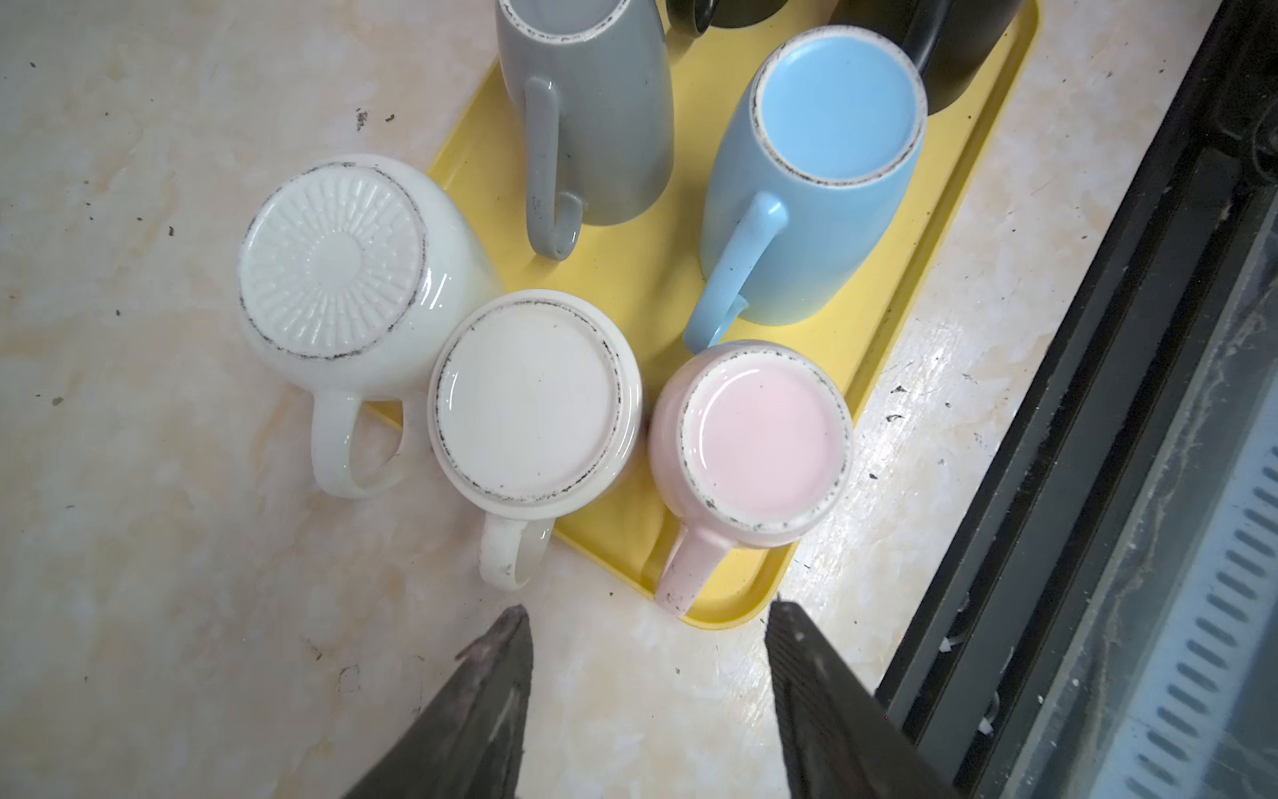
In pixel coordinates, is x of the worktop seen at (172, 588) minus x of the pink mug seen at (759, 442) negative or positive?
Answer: negative
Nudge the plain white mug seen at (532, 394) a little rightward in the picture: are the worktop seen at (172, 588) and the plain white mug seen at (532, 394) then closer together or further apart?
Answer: further apart
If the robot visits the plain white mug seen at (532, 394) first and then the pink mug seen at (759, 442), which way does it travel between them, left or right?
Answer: right
